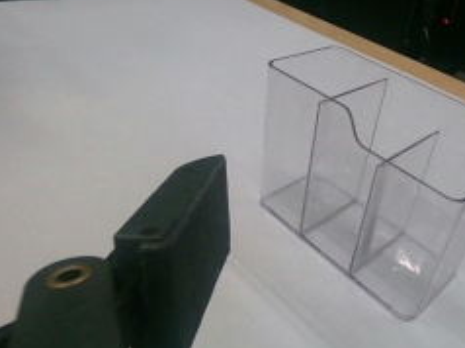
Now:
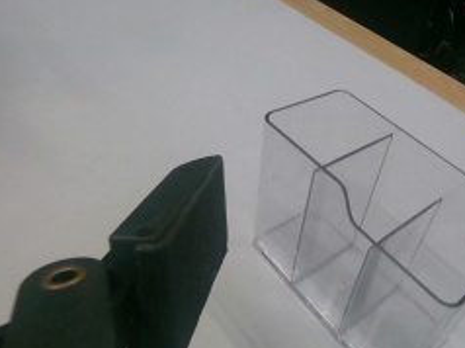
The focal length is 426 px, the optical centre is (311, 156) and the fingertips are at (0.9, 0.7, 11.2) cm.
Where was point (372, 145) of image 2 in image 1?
[372, 84]
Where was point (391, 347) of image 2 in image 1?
[402, 281]
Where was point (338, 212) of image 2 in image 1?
[345, 136]
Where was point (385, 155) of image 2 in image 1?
[383, 95]
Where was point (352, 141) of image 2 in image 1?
[354, 81]
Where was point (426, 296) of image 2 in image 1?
[437, 197]
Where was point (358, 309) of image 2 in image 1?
[367, 251]
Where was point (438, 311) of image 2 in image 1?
[449, 208]
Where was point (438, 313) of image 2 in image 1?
[449, 211]
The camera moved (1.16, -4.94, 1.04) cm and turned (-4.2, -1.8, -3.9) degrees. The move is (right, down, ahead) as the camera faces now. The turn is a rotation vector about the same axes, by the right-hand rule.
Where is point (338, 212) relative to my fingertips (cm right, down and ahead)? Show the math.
Same point in image 1: (345, 136)
Lens distortion: small
Without the rotation = (345, 136) rotated by (4.2, 1.8, 3.9) degrees = (361, 107)
Disparity in y = 107 - 212 = -105 px
Pixels from centre = 107 - 156 = -49 px
Depth = (focal length * move down - pixels from centre * move ahead) / disparity = (426 * (-4.94) - (-49) * 1.04) / (-105) = (-2104.44 - (-50.96)) / (-105) = -2053.48 / (-105) = 19.6 cm
Right of the camera = (x - centre x) * depth / focal length = (338 - 311) * 19.6 / 426 = 1.2 cm
Down from the camera = (y - centre y) * depth / focal length = (212 - 156) * 19.6 / 426 = 2.6 cm
Offset = (right, down, depth) - fingertips = (1.2, 2.6, 19.6) - (0.9, 0.7, 11.2) = (0.3, 1.9, 8.4) cm
Between the fingers? no
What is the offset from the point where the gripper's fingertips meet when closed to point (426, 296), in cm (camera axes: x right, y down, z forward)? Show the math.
Same point in image 1: (437, 197)
Lens distortion: small
Without the rotation = (437, 197) rotated by (4.2, 1.8, 3.9) degrees = (449, 175)
Disparity in y = 175 - 296 = -121 px
Pixels from centre = 175 - 156 = 19 px
Depth = (focal length * move down - pixels from centre * move ahead) / disparity = (426 * (-4.94) - 19 * 1.04) / (-121) = (-2104.44 - 19.76) / (-121) = -2124.2 / (-121) = 17.6 cm
Right of the camera = (x - centre x) * depth / focal length = (426 - 311) * 17.6 / 426 = 4.8 cm
Down from the camera = (y - centre y) * depth / focal length = (296 - 156) * 17.6 / 426 = 5.8 cm
Offset = (right, down, depth) - fingertips = (4.8, 5.8, 17.6) - (0.9, 0.7, 11.2) = (3.9, 5.1, 6.4) cm
Between the fingers? no
